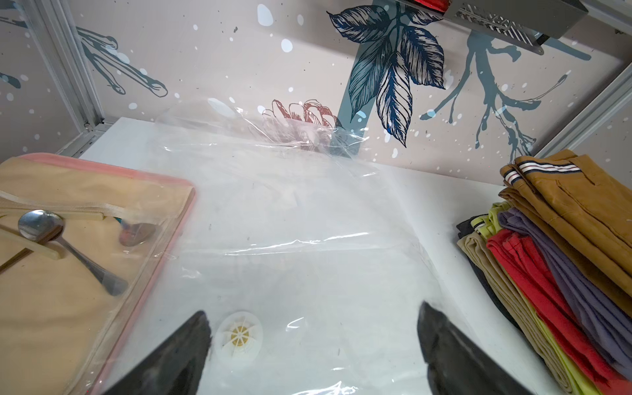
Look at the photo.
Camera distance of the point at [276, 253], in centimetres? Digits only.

35.5

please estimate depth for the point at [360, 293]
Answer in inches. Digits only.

13.6

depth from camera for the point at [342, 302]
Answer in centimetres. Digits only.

32.9

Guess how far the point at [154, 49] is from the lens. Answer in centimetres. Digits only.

43.9

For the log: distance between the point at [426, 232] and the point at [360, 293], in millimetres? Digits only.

228

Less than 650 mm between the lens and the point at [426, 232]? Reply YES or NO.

YES.

